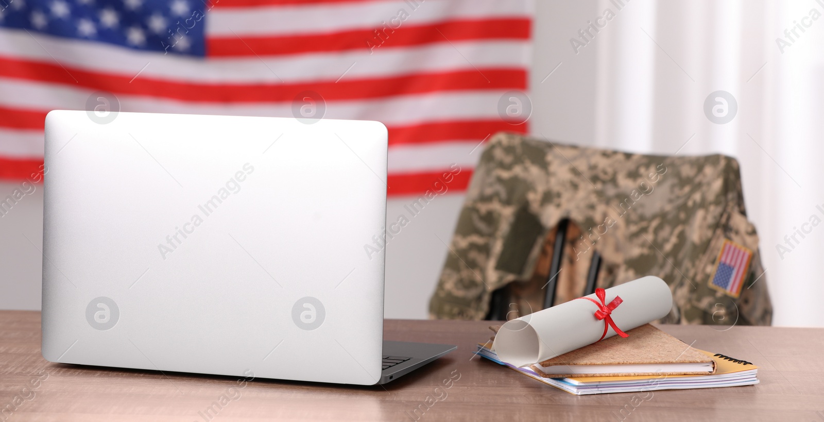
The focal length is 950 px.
Question: distance from the camouflage jacket located at [605, 222] to the spiral notebook located at [630, 367], in centimeters? Reply in plain English.
Answer: I'd say 70.5 centimetres.

Question: Find the distance between the brown kraft cover notebook located at [630, 355] and the camera. I need it in centimeters. Reply in plain English.
Answer: About 82.6 centimetres.

